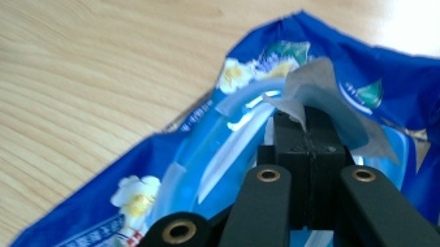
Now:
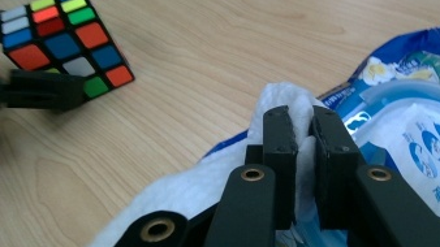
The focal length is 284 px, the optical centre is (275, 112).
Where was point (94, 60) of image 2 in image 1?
out of view
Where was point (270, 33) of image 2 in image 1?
[140, 20]
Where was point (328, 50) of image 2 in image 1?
[203, 34]
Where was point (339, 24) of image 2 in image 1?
[216, 6]
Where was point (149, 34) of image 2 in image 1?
out of view
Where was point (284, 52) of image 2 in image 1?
[155, 41]
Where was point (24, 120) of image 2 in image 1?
out of view
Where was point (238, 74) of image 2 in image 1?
[101, 70]
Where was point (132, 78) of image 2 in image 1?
out of view
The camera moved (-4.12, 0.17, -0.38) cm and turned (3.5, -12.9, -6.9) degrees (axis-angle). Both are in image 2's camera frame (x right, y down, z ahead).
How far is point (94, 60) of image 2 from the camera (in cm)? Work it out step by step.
Same point in image 1: out of view, so can't triangulate
Depth ≈ 19.9 cm
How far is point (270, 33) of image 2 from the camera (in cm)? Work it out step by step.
Same point in image 1: (140, 20)
Lens distortion: small
Without the rotation = (140, 20) rotated by (-3.5, 12.9, 6.9) degrees = (223, 34)
Disparity in x = 223 − 270 = -47 px
Pixels from centre = 223 − 275 = -52 px
Depth = (focal length × move right − pixels from centre × move ahead) ÷ disparity = (284 × (-4.12) − (-52) × (-0.38)) ÷ (-47) = (-1170.08 − 19.76) ÷ (-47) = -1189.84 ÷ (-47) = 25.3 cm
